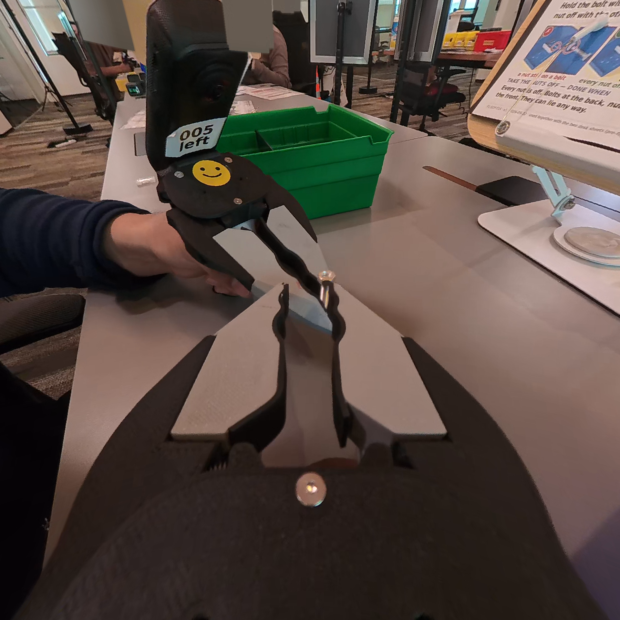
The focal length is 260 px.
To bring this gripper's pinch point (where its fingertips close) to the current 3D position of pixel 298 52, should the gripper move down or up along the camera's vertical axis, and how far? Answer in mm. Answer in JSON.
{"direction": "up", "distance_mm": 1755}

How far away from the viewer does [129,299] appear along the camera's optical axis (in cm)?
29.0

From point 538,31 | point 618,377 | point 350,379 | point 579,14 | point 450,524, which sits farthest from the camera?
point 538,31

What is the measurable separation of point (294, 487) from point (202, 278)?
0.30 m

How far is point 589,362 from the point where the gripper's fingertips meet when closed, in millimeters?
248

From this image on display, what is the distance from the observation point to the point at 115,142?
0.73 metres

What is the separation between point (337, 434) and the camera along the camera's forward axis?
0.18m

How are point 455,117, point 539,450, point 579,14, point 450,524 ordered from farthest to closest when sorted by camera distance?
point 455,117 > point 579,14 > point 539,450 > point 450,524

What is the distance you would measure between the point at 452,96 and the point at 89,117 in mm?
5324

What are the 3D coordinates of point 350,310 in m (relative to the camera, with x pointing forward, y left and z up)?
(0.109, -0.017, 0.000)

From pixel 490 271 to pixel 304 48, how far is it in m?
2.36

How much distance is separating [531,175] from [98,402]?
709 mm

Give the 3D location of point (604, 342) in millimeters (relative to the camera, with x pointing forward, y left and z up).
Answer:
(228, -259, -28)

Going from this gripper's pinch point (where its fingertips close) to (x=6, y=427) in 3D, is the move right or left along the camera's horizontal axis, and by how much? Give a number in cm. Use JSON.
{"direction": "left", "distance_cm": 28.5}

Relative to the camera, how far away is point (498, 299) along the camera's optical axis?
10.57 inches

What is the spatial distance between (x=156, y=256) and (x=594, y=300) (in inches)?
17.12

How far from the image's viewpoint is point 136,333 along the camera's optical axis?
25.5 cm

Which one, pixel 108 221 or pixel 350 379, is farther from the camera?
pixel 108 221

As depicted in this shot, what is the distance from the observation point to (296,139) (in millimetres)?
480

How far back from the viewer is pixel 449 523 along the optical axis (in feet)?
0.15

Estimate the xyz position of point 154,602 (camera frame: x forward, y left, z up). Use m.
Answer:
(0.037, 0.022, -0.042)

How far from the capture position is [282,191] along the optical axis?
20.6cm

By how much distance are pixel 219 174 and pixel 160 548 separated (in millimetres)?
204

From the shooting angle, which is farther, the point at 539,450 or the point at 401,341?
the point at 539,450

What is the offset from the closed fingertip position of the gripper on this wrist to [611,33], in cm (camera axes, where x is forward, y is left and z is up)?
(6.4, -25.2, 21.7)

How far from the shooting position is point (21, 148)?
3385mm
